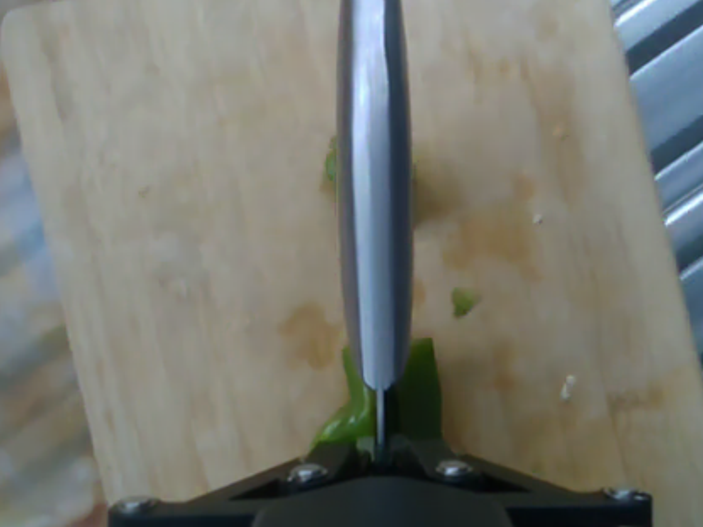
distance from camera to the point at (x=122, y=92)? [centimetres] About 30.2 centimetres.
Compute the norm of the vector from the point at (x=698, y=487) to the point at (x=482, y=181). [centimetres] Best guess: 14.4 centimetres.
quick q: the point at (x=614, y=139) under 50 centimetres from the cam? Yes
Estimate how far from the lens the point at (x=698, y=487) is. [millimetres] I'd say 290 millimetres.
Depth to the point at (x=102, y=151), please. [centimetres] The point at (x=102, y=151) sits about 30.3 centimetres away.
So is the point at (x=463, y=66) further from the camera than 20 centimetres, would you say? Yes
